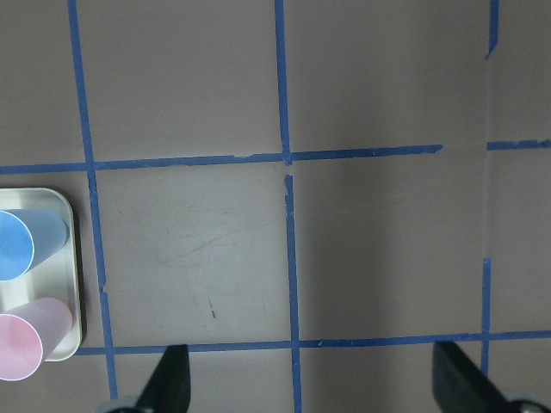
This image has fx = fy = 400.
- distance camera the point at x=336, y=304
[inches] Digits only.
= 19.7
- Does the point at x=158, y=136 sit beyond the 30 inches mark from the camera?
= no
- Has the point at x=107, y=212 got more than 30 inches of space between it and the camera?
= no
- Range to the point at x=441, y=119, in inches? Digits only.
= 18.3
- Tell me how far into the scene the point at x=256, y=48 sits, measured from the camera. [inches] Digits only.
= 18.1
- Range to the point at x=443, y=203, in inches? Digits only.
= 18.9
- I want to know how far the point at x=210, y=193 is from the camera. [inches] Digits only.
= 19.0
